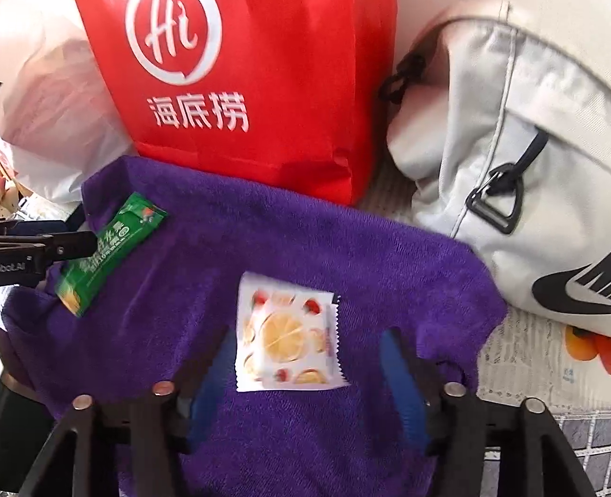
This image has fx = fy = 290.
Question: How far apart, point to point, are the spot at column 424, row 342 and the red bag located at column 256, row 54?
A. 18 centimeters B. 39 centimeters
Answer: A.

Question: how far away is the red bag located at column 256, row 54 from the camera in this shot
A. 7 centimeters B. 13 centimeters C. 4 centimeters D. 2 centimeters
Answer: B.

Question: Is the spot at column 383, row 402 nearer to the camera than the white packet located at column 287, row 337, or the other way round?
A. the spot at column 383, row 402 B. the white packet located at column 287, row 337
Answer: A.

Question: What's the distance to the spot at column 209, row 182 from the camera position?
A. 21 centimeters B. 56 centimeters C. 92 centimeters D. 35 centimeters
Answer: A.

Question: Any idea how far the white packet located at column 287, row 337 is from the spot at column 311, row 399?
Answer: 4 centimeters

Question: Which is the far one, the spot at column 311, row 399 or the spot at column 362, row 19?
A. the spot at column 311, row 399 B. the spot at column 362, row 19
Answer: A.

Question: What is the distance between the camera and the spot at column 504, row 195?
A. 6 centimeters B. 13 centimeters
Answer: B.

